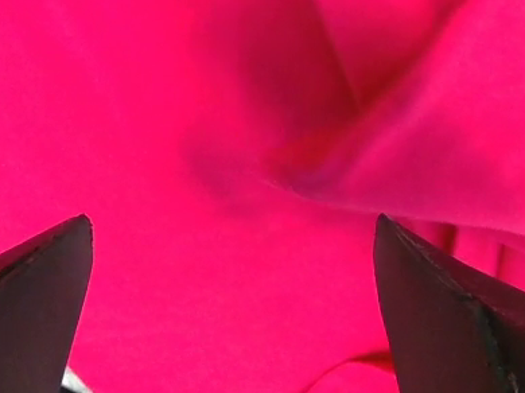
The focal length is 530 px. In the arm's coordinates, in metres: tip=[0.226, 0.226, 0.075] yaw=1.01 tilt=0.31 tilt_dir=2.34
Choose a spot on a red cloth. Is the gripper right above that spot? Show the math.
Red cloth: at (233, 54)
Where the gripper would land: (223, 127)
Error right in the image ≈ 0.004 m
Error up in the image ≈ 0.029 m
Image right, in the arm's axes = (cos(yaw), sin(yaw)) = (cos(1.01), sin(1.01)) = (0.532, 0.847)
Image up, in the arm's axes = (-sin(yaw), cos(yaw)) = (-0.847, 0.532)
Move = error right * image right + error up * image up = 0.004 * (0.532, 0.847) + 0.029 * (-0.847, 0.532) = (-0.022, 0.019) m
Goal = tip + move = (0.226, 0.226) + (-0.022, 0.019) = (0.204, 0.245) m
Distance to move = sqrt((-0.022)^2 + 0.019^2) = 0.029 m
Lined up (within 0.02 m)? 0.029 >= 0.02, so no
